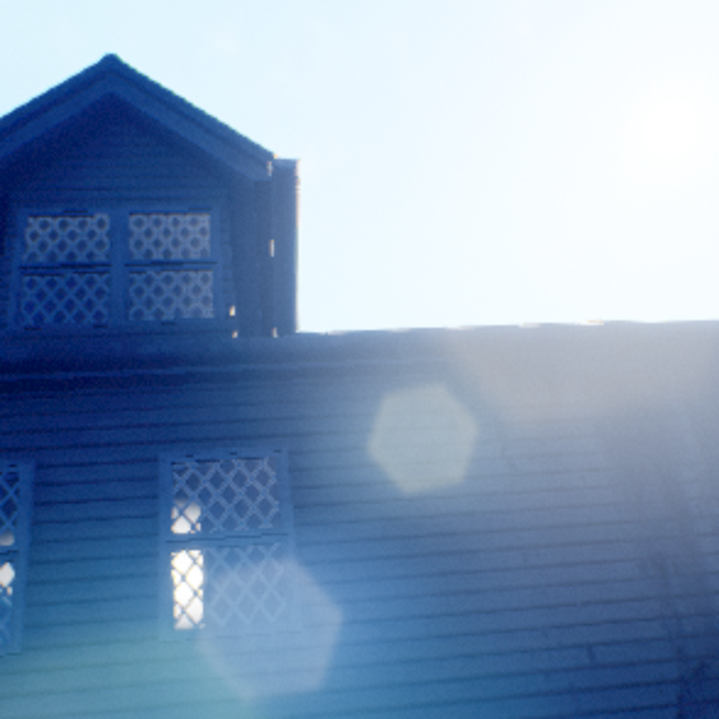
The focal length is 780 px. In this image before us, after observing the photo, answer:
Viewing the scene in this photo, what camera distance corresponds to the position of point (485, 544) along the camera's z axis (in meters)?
6.07

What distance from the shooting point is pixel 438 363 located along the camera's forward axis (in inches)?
274

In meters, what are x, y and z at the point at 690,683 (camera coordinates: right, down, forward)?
(2.48, 2.42, 5.50)

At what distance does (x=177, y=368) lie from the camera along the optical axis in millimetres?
6676

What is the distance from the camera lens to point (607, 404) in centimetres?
701

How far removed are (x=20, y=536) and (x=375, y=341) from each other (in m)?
3.20

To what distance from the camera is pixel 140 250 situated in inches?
394

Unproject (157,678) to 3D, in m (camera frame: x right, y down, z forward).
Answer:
(-1.44, 2.27, 5.22)

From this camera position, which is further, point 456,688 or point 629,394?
point 629,394

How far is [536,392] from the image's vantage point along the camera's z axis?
7.03 metres

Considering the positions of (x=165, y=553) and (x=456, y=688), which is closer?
(x=456, y=688)

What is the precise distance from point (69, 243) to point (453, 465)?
16.8 ft

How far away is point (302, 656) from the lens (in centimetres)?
540

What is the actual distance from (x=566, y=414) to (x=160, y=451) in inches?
137

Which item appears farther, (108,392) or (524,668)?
(108,392)

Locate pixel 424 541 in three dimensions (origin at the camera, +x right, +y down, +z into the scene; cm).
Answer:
(51, 146, 605)

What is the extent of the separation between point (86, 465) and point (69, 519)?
1.60 ft

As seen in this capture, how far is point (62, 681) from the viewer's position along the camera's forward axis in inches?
203

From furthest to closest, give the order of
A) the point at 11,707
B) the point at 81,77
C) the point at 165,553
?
the point at 81,77 → the point at 165,553 → the point at 11,707

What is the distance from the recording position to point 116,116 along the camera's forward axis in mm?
8916

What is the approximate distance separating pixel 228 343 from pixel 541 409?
275 centimetres

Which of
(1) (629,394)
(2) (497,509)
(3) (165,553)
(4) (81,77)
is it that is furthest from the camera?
(4) (81,77)

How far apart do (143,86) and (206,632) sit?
554 centimetres
